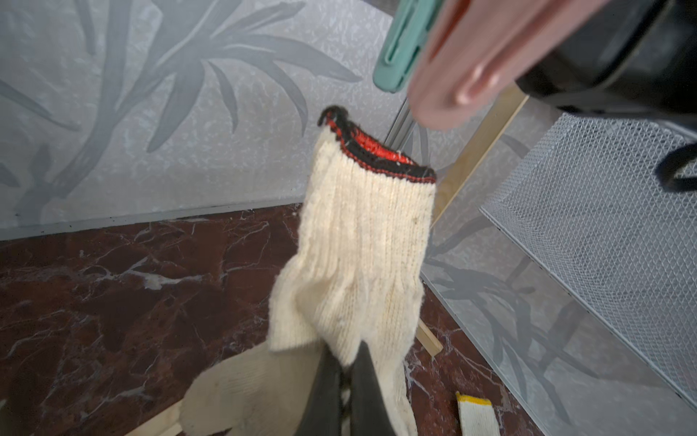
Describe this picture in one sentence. A gripper holds up a cream knitted glove with a red and black edge above a dark reddish-brown marbled surface, with pale leaf-patterned panels and a metal mesh behind it.
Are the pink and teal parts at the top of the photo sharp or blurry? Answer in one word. Blurry
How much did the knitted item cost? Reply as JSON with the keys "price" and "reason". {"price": null, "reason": "The photo doesn't show what it cost."}
What's the depth of pixel (489, 329) in this frame? A rough figure will do. 51 centimetres
Depth estimate for pixel (199, 366), please. A rough figure will do. 28 centimetres
